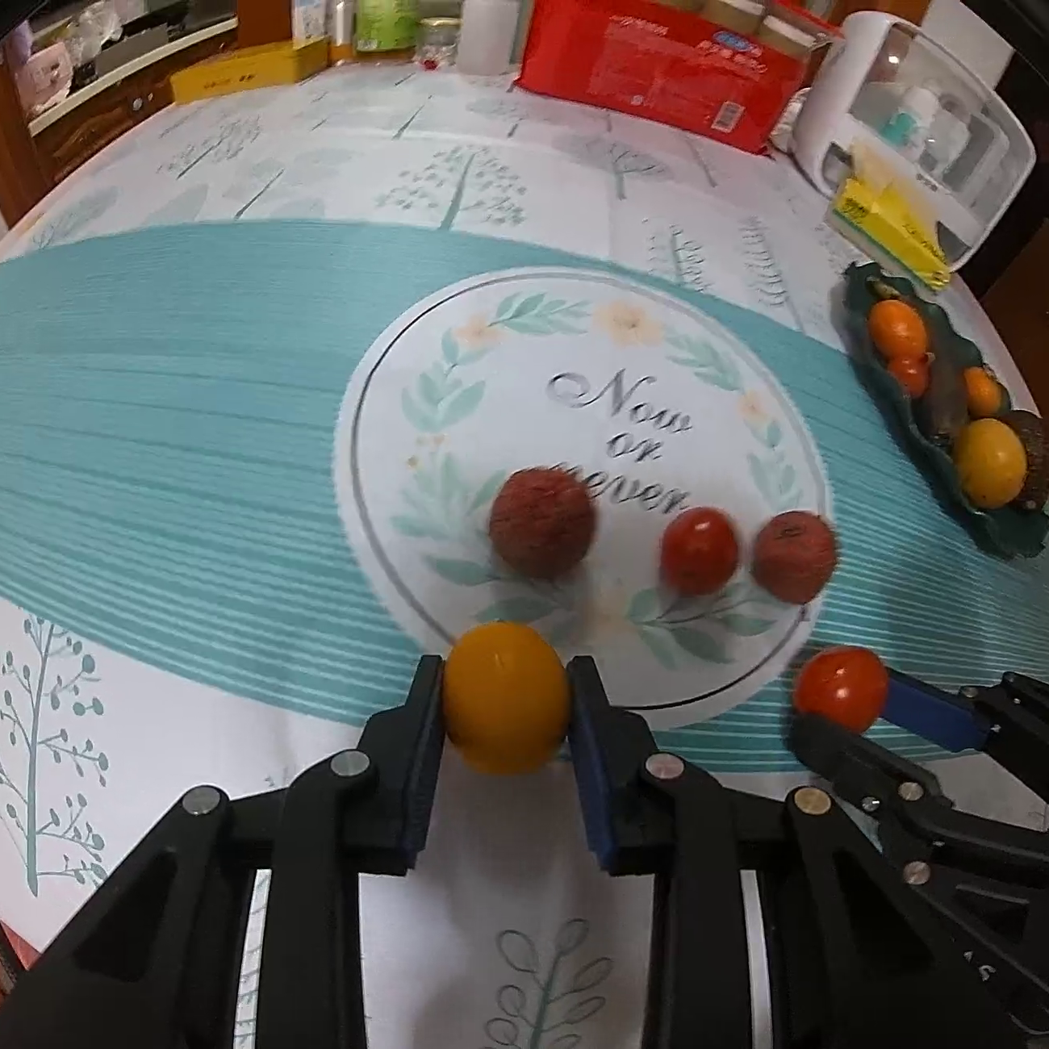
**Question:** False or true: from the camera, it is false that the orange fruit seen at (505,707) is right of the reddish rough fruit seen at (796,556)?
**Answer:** true

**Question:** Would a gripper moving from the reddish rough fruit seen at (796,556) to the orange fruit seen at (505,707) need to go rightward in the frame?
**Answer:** no

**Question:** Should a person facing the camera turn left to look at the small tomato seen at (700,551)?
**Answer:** yes

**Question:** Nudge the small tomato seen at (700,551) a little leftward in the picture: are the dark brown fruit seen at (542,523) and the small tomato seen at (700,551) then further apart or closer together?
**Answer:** closer together

